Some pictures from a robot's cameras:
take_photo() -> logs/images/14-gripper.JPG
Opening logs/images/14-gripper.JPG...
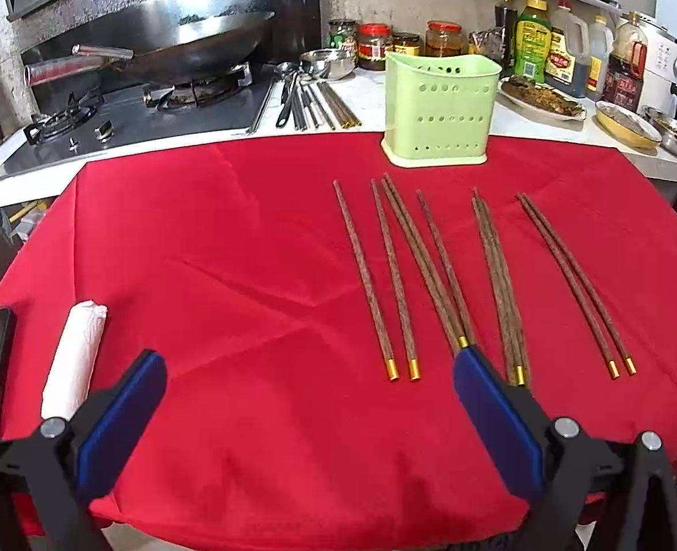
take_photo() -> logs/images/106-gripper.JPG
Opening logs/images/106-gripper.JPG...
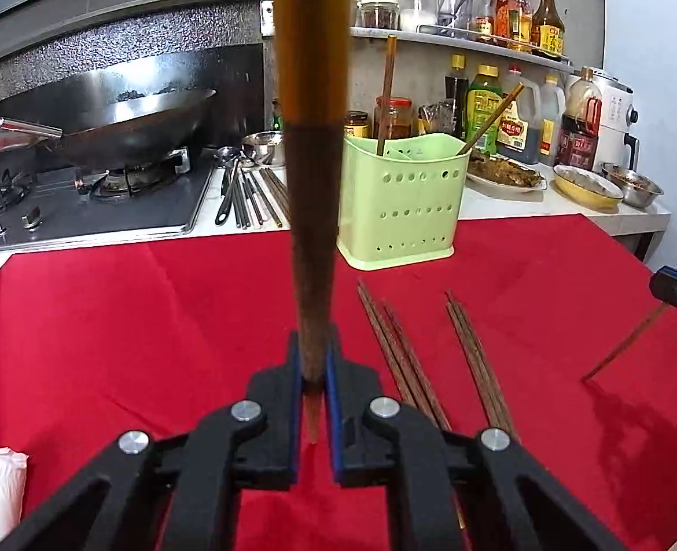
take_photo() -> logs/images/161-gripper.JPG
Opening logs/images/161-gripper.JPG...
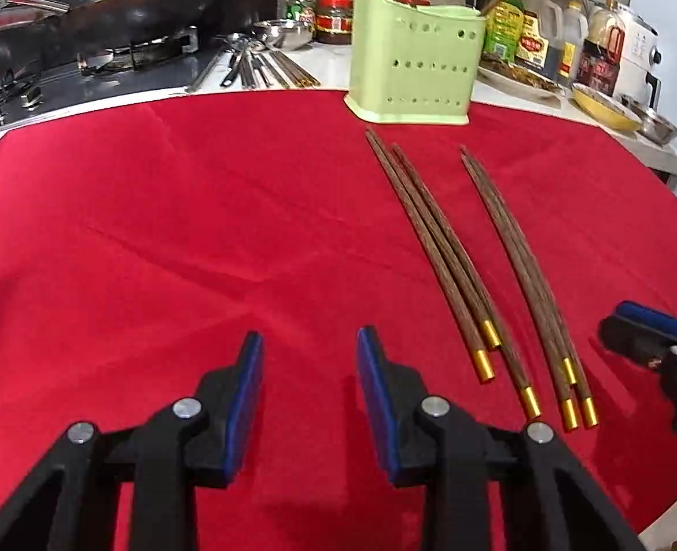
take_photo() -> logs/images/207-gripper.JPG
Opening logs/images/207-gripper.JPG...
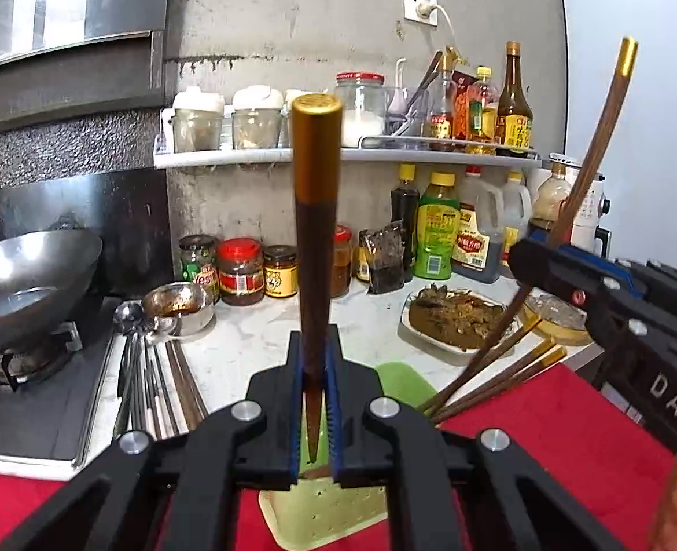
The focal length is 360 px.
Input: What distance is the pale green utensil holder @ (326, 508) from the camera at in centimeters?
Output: 22.4 cm
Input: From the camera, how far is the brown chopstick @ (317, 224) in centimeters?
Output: 5.7 cm
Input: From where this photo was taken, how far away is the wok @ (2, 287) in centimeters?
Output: 42.1 cm
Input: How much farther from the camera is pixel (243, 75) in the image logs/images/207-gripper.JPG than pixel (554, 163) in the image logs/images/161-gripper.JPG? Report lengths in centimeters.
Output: 21.8 cm
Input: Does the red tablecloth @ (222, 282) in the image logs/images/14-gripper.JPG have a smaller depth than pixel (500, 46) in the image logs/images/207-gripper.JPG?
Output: yes
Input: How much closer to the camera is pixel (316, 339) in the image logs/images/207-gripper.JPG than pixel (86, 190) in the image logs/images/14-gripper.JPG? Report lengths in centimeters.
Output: 34.6 cm
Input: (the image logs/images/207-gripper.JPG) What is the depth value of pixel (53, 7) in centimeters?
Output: 31.3 cm
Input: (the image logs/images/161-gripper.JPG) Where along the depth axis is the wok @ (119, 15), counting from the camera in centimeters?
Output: 34.4 cm
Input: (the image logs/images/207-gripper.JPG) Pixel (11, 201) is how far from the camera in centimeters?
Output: 45.6 cm
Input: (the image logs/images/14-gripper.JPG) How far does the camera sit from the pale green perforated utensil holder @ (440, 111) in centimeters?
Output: 38.5 cm
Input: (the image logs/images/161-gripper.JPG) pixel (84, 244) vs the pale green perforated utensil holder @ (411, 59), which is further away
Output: the pale green perforated utensil holder @ (411, 59)
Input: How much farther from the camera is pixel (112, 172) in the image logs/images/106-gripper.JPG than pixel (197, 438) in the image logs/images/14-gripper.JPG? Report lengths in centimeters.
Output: 34.3 cm
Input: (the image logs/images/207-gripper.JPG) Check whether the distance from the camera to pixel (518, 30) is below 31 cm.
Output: no
